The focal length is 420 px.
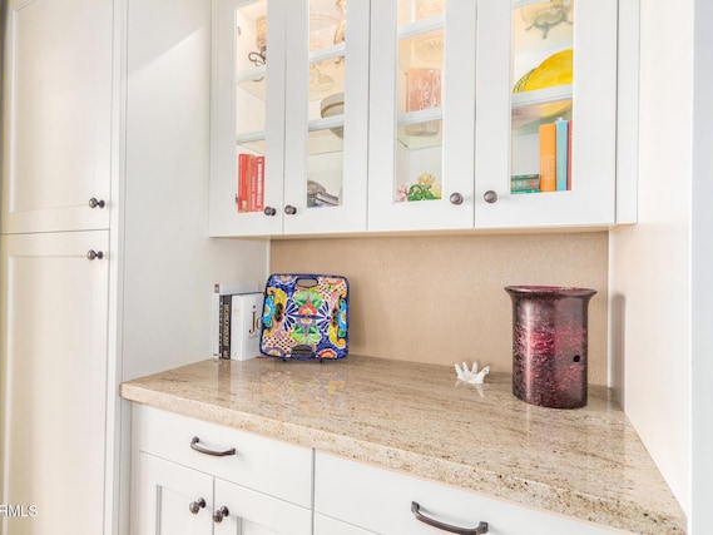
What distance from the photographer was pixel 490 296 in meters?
1.35

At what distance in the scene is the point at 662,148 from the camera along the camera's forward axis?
0.73 meters

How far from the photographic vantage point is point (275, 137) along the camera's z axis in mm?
1353

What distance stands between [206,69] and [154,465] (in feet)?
4.16

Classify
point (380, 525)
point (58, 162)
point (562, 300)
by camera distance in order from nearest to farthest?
point (380, 525) → point (562, 300) → point (58, 162)

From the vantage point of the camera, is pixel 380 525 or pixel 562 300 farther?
pixel 562 300

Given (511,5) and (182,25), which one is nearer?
(511,5)

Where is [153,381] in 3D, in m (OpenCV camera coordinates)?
(-0.59, 0.33, 1.21)

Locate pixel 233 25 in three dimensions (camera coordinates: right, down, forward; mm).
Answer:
(-421, -827, 1439)

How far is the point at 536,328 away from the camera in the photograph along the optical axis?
102 centimetres

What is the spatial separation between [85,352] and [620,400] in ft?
4.87

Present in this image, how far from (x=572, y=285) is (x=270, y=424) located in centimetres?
93

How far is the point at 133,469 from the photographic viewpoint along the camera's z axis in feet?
3.93

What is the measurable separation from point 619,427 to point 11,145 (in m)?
2.04

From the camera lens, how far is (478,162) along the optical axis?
1.06 metres

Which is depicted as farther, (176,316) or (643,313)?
(176,316)

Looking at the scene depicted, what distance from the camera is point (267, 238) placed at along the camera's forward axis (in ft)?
5.46

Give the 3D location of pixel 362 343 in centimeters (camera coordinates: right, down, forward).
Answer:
(2, 28, 157)

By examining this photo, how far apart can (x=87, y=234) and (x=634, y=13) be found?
60.0 inches

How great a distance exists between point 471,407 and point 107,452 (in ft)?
3.34

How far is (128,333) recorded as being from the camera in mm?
1223

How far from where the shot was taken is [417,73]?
1.17m

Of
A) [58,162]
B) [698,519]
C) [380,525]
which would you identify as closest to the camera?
[698,519]
